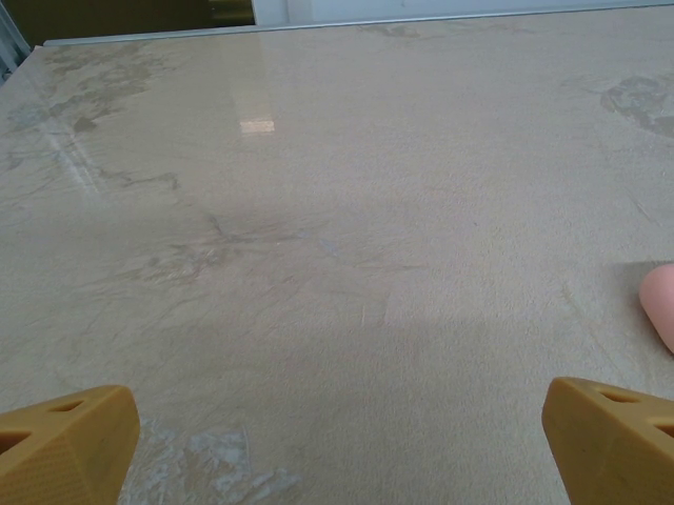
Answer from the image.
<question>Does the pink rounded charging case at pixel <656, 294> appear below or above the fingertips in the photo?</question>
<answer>above</answer>
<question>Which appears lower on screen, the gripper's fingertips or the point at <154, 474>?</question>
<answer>the point at <154, 474></answer>
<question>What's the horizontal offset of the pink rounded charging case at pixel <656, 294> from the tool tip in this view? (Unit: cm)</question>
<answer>right: 13.0 centimetres</answer>
